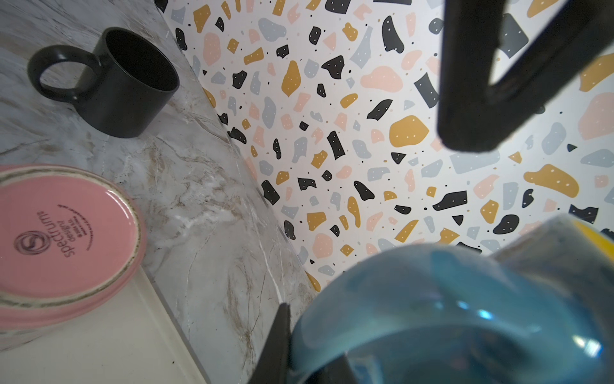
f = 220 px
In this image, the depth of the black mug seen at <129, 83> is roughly 0.236m.
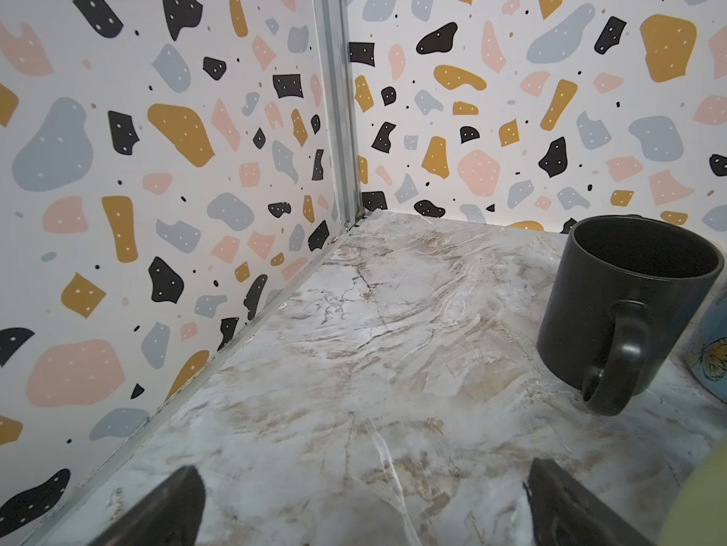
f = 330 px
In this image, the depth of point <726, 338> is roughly 0.214m.
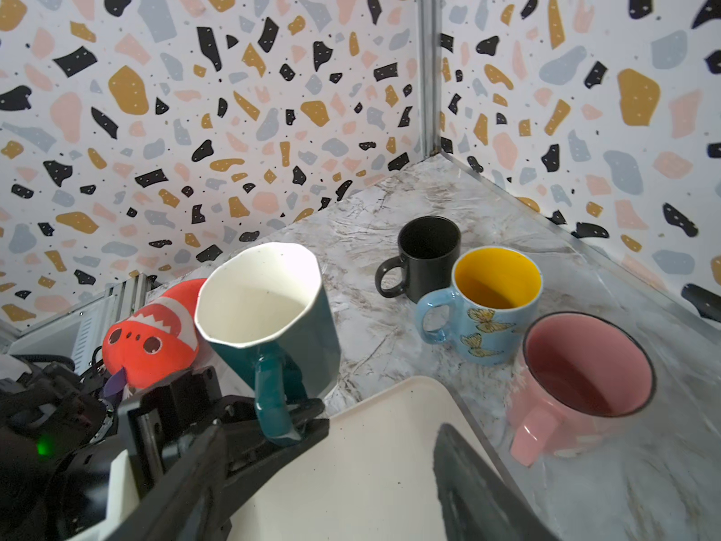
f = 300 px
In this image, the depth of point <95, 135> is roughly 0.475m.
